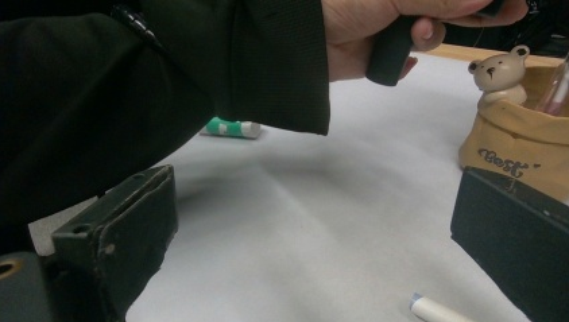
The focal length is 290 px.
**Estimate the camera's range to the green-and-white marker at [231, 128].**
0.372 m.

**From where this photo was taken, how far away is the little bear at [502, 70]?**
0.188 m.

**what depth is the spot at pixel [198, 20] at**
0.165 m.

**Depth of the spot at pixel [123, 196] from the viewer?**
0.068 m.

